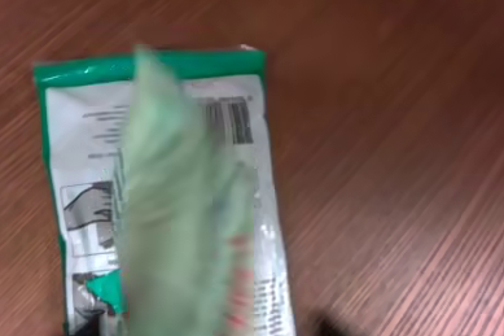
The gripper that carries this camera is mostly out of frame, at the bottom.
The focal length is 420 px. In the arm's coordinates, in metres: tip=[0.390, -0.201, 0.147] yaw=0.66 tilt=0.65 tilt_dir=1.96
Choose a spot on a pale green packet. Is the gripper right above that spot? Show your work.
Pale green packet: at (184, 187)
Spot straight below the gripper: (160, 286)
Gap right in the picture: about 0.011 m
Gap up in the picture: about 0.051 m
Picture right, in the arm's axes = (cos(yaw), sin(yaw)) = (cos(0.66), sin(0.66)) = (0.790, 0.613)
Picture up, in the arm's axes = (-sin(yaw), cos(yaw)) = (-0.613, 0.790)
Move = gap right * picture right + gap up * picture up = 0.011 * (0.790, 0.613) + 0.051 * (-0.613, 0.790) = (-0.023, 0.047) m
New position = tip + move = (0.390, -0.201) + (-0.023, 0.047) = (0.367, -0.154) m
Length of the move = sqrt((-0.023)^2 + 0.047^2) = 0.052 m
Lined up (within 0.02 m)? 0.052 >= 0.02, so no
